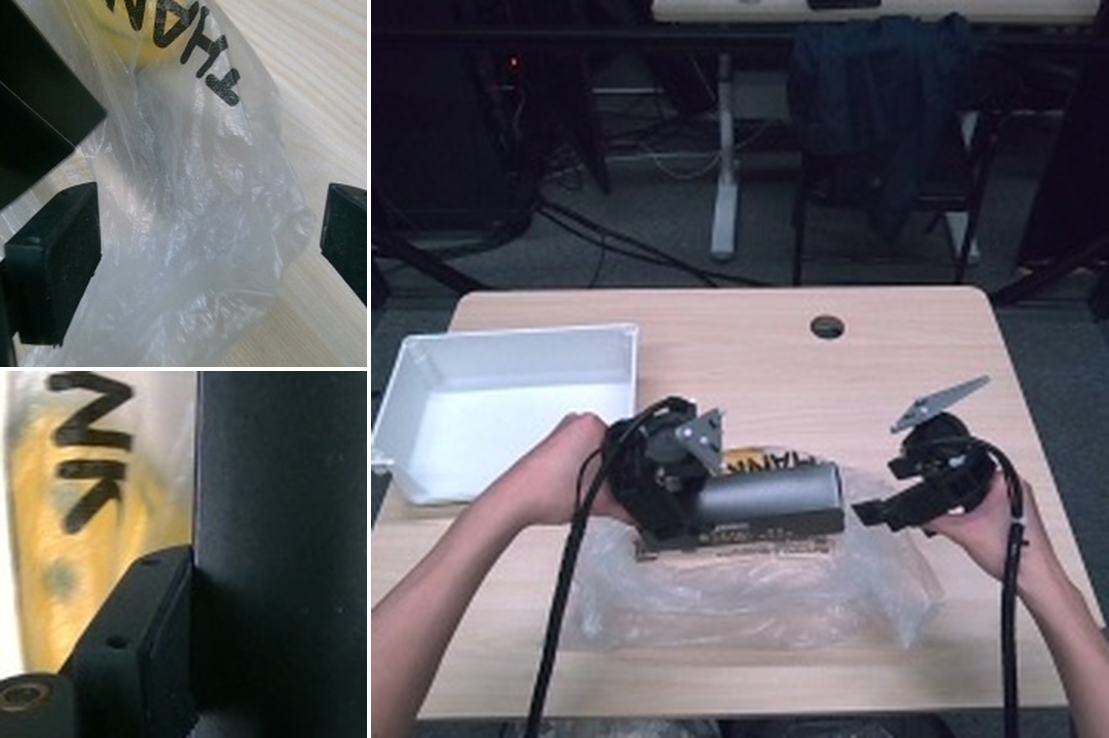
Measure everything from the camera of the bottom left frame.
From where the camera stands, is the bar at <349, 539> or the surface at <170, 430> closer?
The bar at <349, 539>
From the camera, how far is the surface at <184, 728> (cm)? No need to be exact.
About 9cm
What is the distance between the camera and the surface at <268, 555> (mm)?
About 94mm
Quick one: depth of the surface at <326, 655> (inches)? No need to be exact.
About 4in
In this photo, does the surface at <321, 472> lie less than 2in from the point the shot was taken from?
No
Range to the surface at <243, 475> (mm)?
About 97mm
